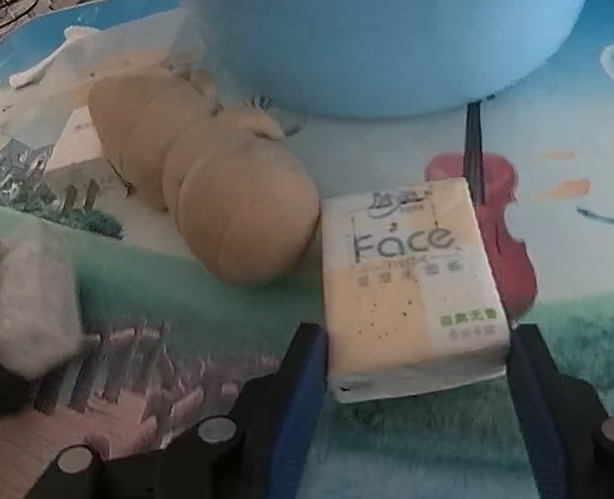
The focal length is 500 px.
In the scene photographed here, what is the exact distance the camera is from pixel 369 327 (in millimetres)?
114

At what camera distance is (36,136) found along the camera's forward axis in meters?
0.262

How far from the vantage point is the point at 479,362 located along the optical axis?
4.28 inches

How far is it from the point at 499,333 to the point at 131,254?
143 millimetres

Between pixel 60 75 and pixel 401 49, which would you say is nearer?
pixel 401 49

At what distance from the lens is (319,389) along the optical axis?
10.7 centimetres

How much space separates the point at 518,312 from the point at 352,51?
100 mm

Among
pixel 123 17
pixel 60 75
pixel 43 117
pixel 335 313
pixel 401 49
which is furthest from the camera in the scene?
pixel 123 17

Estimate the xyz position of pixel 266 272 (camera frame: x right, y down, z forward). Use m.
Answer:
(-0.012, 0.007, 0.142)

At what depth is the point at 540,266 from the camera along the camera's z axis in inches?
5.84

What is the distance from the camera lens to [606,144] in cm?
16.8

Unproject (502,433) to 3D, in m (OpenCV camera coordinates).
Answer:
(0.052, 0.052, 0.124)

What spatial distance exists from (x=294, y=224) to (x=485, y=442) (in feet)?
0.263

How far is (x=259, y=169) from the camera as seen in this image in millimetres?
137

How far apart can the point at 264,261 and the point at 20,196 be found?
17.4 cm

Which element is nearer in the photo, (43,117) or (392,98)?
(392,98)

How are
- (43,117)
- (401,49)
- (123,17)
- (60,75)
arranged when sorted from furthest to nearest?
(123,17), (43,117), (60,75), (401,49)

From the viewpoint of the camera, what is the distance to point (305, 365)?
0.101 metres

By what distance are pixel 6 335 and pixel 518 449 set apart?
167 mm

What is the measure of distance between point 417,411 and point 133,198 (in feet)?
0.481

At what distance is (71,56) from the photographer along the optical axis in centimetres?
24.2

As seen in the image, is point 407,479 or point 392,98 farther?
point 392,98

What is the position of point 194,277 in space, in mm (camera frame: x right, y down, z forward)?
(-41, 10, 178)
